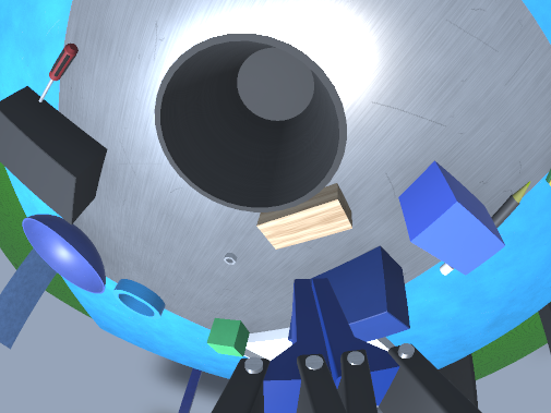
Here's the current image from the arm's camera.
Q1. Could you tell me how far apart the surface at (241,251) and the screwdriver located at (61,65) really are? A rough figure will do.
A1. Around 26 centimetres.

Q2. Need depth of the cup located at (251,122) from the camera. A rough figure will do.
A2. Around 17 centimetres.

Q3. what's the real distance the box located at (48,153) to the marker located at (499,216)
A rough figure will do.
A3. Around 42 centimetres.

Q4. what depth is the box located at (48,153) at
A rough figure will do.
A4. Around 18 centimetres.

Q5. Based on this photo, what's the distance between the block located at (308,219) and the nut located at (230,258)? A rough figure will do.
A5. Around 12 centimetres.

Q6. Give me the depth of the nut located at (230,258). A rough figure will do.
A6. Around 29 centimetres.

